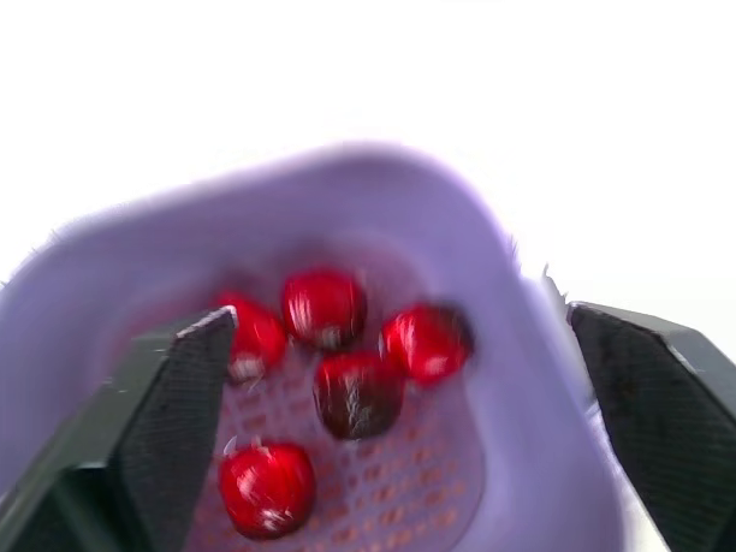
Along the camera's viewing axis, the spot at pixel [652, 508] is 7 centimetres out.
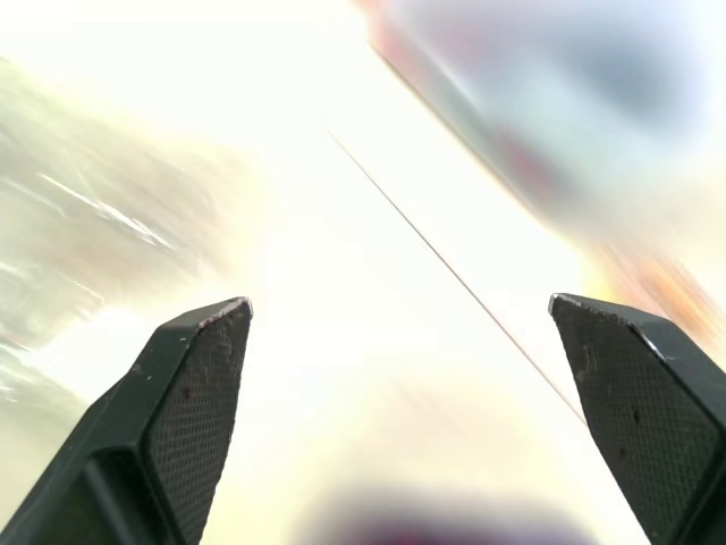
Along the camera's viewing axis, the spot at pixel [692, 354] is 7 centimetres out.
